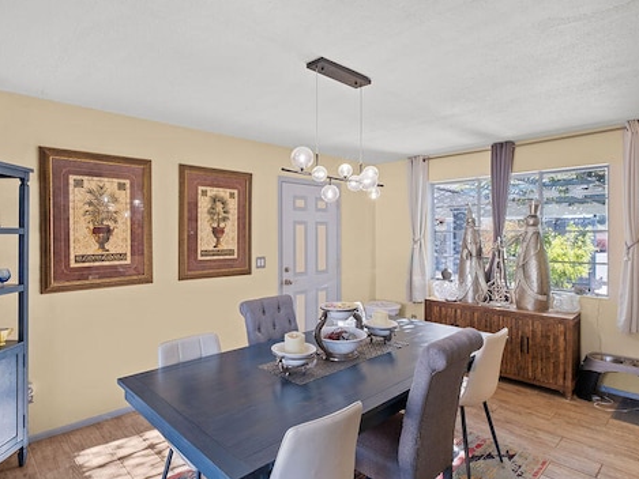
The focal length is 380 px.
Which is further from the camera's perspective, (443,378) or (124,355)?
(124,355)

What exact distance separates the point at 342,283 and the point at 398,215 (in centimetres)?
121

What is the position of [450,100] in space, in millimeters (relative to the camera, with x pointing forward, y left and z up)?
(2866, -952, 1027)

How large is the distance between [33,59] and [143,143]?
1.19 metres

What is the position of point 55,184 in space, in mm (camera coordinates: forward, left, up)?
(2760, 1979, 413)

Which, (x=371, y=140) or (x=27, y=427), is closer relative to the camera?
(x=27, y=427)

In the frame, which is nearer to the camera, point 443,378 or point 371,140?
point 443,378

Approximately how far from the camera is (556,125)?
360 cm

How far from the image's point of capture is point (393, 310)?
502cm

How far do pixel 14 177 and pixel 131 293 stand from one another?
1.23 meters

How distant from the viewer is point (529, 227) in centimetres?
388

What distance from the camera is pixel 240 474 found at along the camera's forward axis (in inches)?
45.5

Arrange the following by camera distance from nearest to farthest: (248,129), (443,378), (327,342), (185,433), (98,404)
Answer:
(185,433) < (443,378) < (327,342) < (98,404) < (248,129)

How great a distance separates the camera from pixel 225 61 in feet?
7.13

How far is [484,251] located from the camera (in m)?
4.43

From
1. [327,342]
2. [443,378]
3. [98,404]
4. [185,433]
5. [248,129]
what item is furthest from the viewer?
[248,129]

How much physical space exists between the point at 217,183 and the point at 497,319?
3.13 m

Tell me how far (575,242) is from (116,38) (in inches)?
168

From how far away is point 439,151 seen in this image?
4.72m

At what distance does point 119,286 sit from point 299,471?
252cm

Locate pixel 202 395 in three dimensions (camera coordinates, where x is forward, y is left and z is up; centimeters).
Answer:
(170, 53, -70)

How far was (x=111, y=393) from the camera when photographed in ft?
10.1

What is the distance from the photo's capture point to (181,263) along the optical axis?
352 cm
